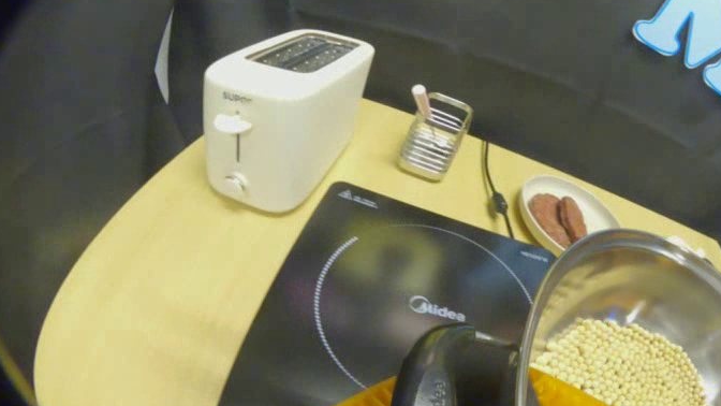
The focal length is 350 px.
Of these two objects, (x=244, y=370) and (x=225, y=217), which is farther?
(x=225, y=217)

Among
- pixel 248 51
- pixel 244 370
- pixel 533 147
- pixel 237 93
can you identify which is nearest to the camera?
pixel 244 370

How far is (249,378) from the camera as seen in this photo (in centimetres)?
21.1

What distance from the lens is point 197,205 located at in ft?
1.277

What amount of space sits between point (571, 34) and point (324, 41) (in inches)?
17.35

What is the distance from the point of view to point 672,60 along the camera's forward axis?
409mm

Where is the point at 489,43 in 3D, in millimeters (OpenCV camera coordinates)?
(215, -340, 539)

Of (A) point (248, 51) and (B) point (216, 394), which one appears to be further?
(A) point (248, 51)

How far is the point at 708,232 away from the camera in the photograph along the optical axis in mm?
606

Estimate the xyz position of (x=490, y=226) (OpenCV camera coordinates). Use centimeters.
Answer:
(18.2, 3.7, 45.5)

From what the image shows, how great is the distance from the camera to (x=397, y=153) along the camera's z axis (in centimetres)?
55.7

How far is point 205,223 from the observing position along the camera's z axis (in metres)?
0.372

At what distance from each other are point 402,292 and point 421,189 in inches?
9.07

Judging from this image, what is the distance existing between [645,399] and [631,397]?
0.015 m

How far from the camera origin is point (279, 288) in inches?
10.96

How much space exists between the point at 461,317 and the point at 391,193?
9.17 inches

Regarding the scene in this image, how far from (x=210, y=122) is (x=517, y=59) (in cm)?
53.5

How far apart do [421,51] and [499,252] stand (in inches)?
18.06

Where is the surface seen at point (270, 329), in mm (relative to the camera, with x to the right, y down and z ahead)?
(-77, 107, 247)

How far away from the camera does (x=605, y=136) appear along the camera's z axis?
57.6cm

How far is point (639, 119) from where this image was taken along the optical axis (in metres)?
0.522

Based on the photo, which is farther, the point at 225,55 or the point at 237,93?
the point at 225,55

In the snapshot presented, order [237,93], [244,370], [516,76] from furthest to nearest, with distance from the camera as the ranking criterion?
[516,76] > [237,93] > [244,370]
